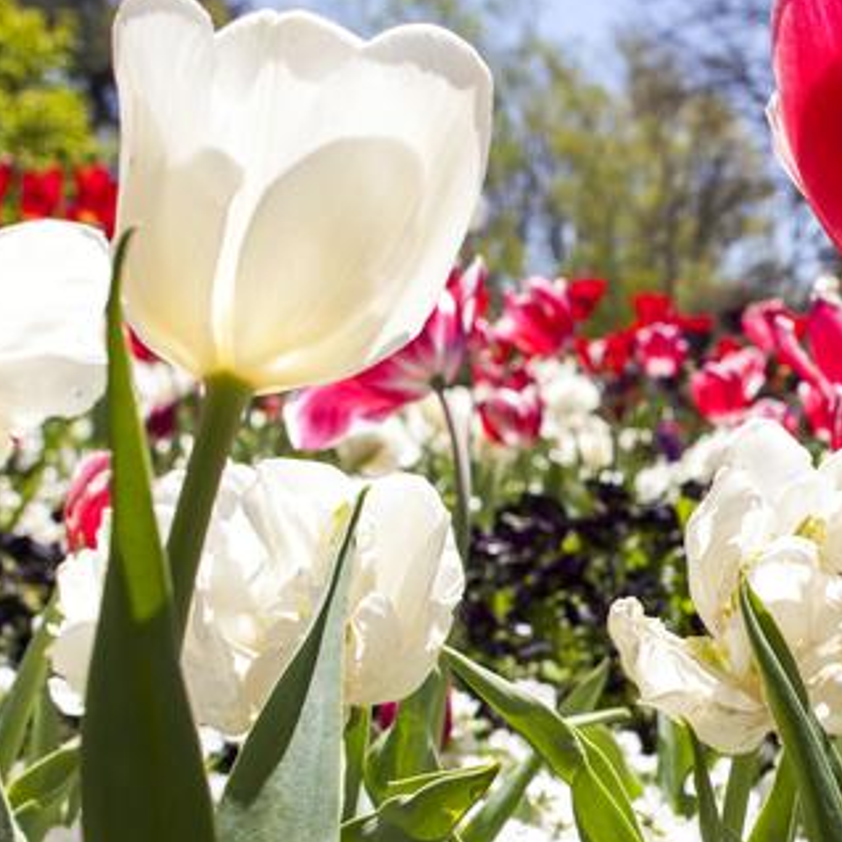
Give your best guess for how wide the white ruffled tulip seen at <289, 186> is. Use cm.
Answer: I'd put it at 6.3 cm.
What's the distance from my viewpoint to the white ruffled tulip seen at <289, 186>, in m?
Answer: Depth: 0.444 m.
